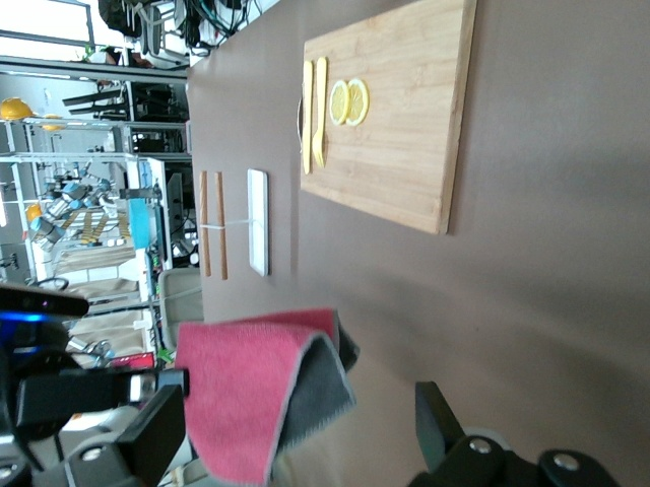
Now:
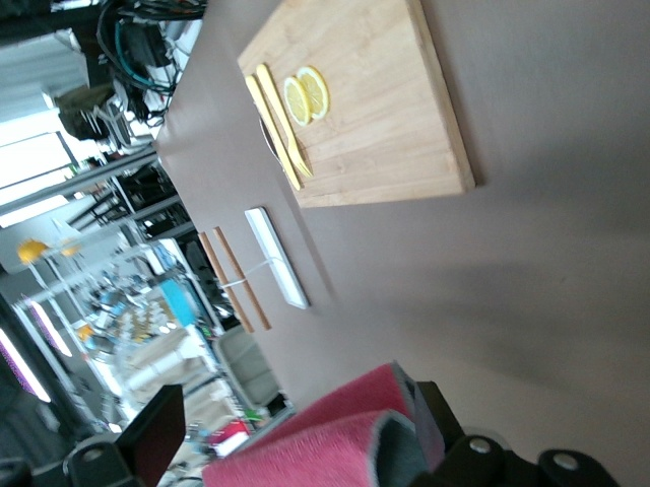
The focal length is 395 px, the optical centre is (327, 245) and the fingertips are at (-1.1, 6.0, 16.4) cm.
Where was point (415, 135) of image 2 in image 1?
[419, 174]
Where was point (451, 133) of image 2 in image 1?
[446, 185]
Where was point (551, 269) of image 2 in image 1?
[473, 317]
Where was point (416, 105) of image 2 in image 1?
[430, 152]
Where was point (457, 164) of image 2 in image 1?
[440, 211]
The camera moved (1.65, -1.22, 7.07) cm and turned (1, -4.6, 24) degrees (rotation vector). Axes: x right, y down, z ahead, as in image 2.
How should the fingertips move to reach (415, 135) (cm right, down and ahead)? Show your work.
Match in image 1: (419, 174)
Lens distortion: small
Without the rotation = (419, 174) rotated by (-1, 4.6, -24) degrees = (415, 141)
Disparity in y = 141 − 135 = 6 px, too small to triangulate
Estimated depth ≈ 35.8 cm
Right of the camera = (x − centre x) × depth ÷ focal length = (415 − 327) × 35.8 ÷ 395 = 8.0 cm
Down from the camera = (y − centre y) × depth ÷ focal length = (135 − 245) × 35.8 ÷ 395 = -10.0 cm
From the fingertips = (right, down, depth) − fingertips = (8.0, -10.0, 35.8) − (-1.1, 6.0, 16.4) = (9.1, -16.0, 19.4) cm
Between the fingers? no
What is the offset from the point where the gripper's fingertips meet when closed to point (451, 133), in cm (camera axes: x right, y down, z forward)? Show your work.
Match in image 1: (446, 185)
Lens distortion: small
Without the rotation = (446, 185) rotated by (-1, 4.6, -24) degrees = (446, 140)
Disparity in y = 140 − 133 = 7 px, too small to triangulate
Estimated depth ≈ 33.2 cm
Right of the camera = (x − centre x) × depth ÷ focal length = (451 − 327) × 33.2 ÷ 395 = 10.4 cm
Down from the camera = (y − centre y) × depth ÷ focal length = (133 − 245) × 33.2 ÷ 395 = -9.4 cm
From the fingertips = (right, down, depth) − fingertips = (10.4, -9.4, 33.2) − (-1.1, 6.0, 16.4) = (11.5, -15.4, 16.8) cm
Between the fingers? no
